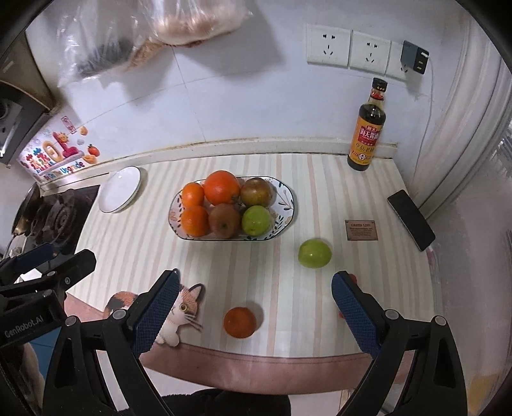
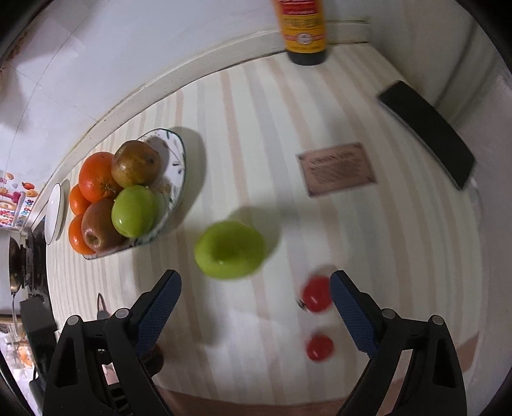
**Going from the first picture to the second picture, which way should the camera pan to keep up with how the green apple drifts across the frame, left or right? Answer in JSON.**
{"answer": "left"}

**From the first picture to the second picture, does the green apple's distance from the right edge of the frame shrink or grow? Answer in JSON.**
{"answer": "grow"}

